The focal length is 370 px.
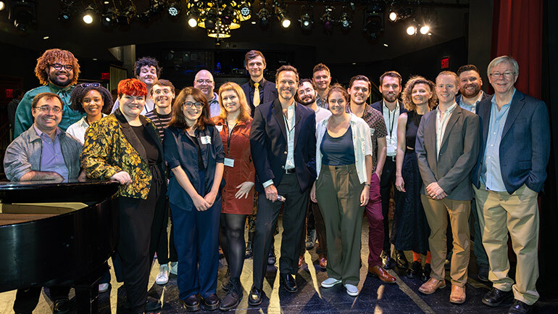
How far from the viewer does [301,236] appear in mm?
3383

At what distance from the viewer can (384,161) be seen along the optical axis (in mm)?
3750

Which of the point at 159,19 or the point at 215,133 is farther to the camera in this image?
the point at 159,19

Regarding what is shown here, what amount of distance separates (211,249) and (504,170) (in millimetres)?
2459

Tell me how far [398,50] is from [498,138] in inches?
409

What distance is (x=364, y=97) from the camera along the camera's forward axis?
12.2 ft

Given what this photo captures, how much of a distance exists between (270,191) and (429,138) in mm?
1524

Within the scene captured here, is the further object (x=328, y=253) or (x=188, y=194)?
(x=328, y=253)

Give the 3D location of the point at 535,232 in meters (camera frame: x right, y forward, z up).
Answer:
(2.05, 2.95, -0.60)

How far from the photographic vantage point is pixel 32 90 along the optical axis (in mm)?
3557

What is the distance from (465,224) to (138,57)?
12.8 metres

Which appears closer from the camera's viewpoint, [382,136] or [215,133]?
[215,133]

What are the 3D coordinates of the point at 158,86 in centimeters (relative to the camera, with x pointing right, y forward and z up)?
(-116, 354, 68)

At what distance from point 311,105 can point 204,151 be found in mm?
1589

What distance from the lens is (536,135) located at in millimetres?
2902

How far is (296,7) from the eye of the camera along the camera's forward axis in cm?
1220

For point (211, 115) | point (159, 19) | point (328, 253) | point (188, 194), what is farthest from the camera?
point (159, 19)

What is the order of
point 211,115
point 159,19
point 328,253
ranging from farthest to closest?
point 159,19 → point 211,115 → point 328,253

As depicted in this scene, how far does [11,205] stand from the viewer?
8.16 feet

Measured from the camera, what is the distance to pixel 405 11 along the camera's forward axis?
8883 millimetres

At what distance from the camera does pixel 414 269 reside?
3723 mm

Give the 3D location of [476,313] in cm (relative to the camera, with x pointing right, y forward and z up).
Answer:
(162, 301, -128)

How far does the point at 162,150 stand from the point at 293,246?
1437 mm
